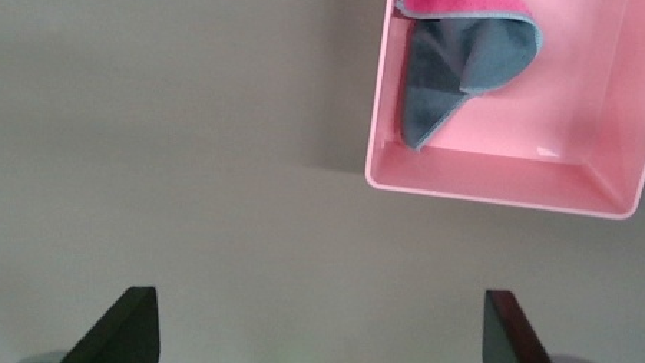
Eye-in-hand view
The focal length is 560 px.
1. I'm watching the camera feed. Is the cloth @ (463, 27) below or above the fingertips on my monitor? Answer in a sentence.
In the picture, the cloth @ (463, 27) is above the fingertips.
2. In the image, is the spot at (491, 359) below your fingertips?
Yes.
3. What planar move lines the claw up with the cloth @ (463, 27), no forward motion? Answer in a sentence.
Before approaching the cloth @ (463, 27), the arm must first move 4.4 in to the right and 3.4 in up.
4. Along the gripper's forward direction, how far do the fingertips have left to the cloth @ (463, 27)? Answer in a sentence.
The fingertips would draw level with the cloth @ (463, 27) after a forward move of 15.2 in.
